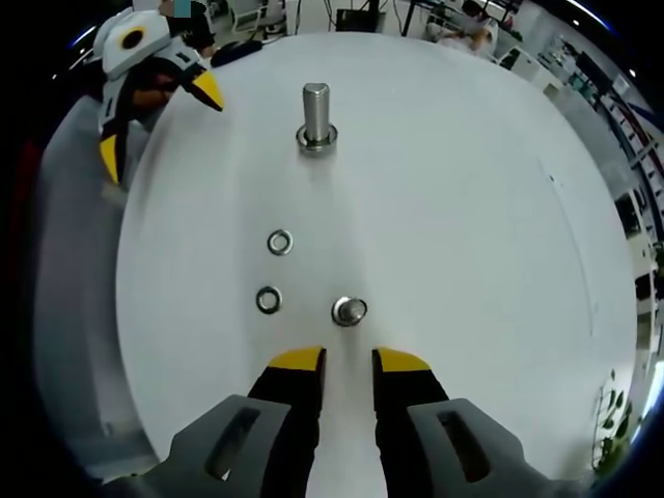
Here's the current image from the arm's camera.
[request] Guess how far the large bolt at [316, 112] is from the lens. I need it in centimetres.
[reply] 13.9 centimeters
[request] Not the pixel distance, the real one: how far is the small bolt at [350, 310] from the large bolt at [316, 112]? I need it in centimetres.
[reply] 14.5 centimeters
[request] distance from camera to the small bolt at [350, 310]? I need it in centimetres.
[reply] 14.6 centimeters
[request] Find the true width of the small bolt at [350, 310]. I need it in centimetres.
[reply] 2.4 centimeters
